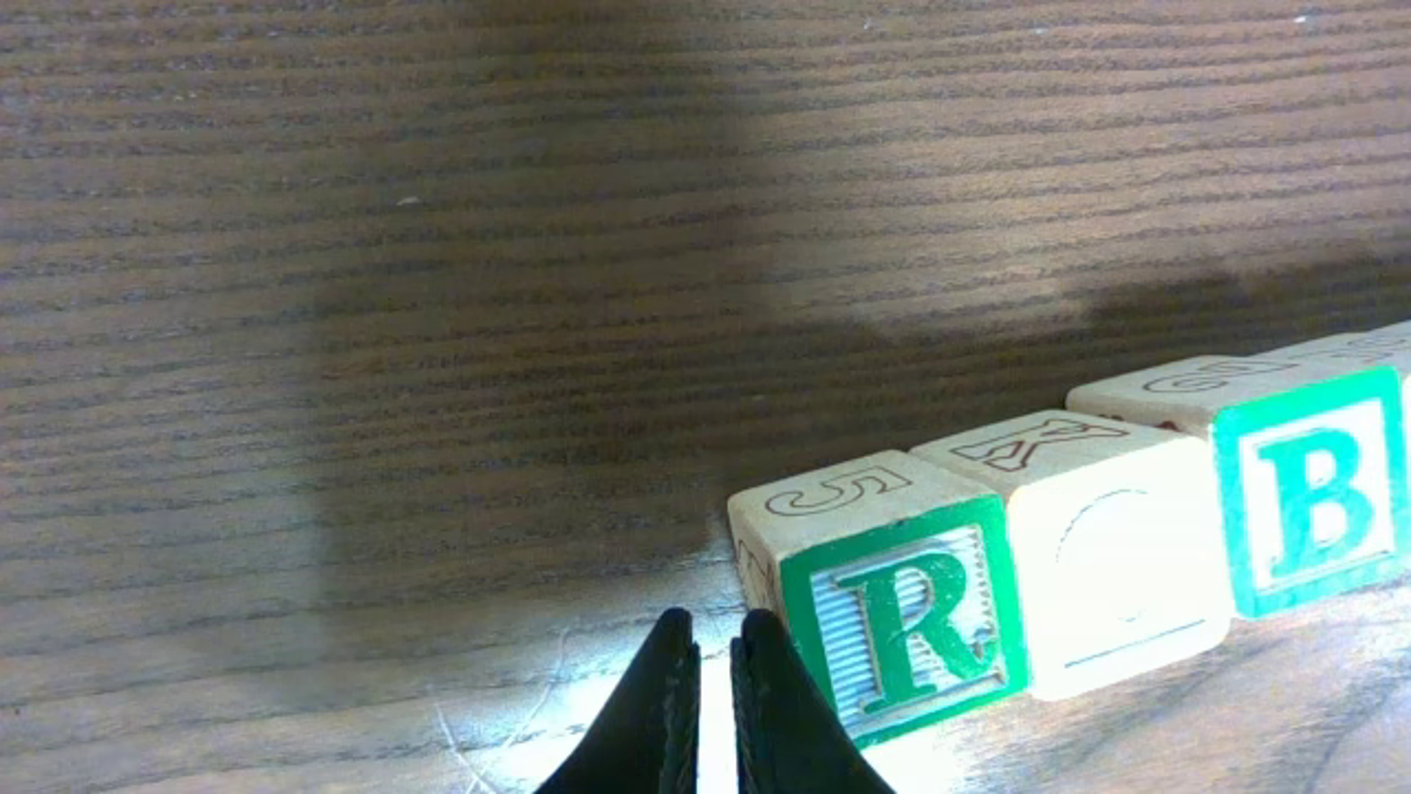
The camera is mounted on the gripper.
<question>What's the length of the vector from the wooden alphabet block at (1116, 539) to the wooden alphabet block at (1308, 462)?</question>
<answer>Approx. 3.0 cm.</answer>
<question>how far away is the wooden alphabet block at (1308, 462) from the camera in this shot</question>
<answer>Approx. 9.6 cm.</answer>
